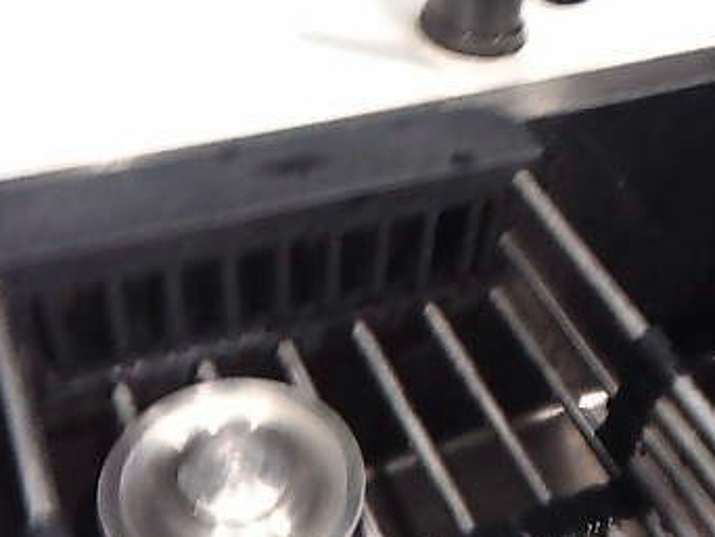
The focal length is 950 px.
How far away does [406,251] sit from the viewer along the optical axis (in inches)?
14.63

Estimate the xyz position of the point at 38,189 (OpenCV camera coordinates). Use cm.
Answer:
(-10.5, -2.6, 32.6)

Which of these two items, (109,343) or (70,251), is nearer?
(70,251)

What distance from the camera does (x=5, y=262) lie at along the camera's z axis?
30.3cm

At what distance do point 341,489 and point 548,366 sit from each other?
105 mm

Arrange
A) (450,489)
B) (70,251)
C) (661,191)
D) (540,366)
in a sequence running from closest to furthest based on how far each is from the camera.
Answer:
(70,251) → (450,489) → (540,366) → (661,191)

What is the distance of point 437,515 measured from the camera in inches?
13.45

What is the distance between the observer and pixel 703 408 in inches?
11.31

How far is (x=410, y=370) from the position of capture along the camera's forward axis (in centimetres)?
38.8

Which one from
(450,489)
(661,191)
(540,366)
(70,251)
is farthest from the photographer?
(661,191)

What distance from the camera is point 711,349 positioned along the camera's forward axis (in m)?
0.559

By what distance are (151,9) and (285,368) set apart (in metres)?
0.173

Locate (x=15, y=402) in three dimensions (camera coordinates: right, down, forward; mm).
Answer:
(-96, 38, 275)

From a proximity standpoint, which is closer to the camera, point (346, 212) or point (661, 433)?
point (661, 433)

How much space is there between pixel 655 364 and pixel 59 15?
0.284 metres

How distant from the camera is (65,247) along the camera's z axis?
30.9 cm

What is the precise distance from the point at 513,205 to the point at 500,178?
1.7cm

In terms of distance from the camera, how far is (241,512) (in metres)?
0.303

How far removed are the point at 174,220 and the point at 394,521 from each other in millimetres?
131

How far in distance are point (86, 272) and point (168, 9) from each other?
0.520 ft

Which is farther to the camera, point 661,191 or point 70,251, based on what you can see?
point 661,191

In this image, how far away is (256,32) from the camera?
0.419 m

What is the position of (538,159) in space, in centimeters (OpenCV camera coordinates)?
(6.9, -4.2, 36.1)
